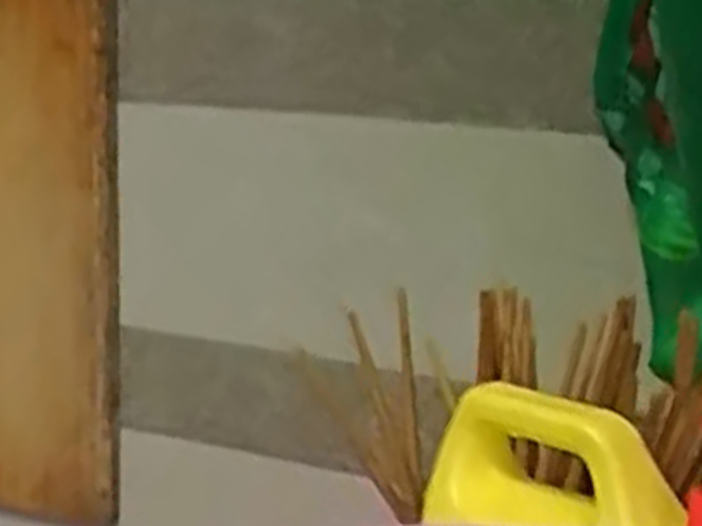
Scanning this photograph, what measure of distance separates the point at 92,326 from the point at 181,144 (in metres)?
0.186

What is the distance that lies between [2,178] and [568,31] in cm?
55.4

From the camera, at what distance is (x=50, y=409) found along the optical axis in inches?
44.30

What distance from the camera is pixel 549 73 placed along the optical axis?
2.790 feet

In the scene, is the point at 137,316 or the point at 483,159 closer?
the point at 483,159

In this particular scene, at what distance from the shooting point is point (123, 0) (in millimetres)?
1078

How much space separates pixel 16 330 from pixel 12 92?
22.1 centimetres

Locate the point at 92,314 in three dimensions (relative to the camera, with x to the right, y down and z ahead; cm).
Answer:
(-23.4, 4.7, 109.1)

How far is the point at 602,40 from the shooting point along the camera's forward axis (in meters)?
0.794

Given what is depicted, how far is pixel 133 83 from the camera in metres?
1.083

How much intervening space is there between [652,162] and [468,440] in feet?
0.966

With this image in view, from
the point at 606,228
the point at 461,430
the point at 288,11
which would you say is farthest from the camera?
the point at 288,11

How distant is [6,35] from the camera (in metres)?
1.091

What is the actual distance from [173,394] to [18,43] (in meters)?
0.341

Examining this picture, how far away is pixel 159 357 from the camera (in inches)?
41.80

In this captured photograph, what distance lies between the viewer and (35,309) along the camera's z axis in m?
1.119

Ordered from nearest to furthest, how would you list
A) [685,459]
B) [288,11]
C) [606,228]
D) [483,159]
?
[685,459], [606,228], [483,159], [288,11]

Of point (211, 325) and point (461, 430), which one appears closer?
point (461, 430)

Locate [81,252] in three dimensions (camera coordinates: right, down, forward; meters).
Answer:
(-0.242, -0.009, 1.088)

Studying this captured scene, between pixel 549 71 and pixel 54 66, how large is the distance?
1.491 feet

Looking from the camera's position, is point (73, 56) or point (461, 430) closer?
point (461, 430)

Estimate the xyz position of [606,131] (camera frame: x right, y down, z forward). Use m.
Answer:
(0.166, -0.085, 0.778)

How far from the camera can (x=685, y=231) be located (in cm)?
66.0
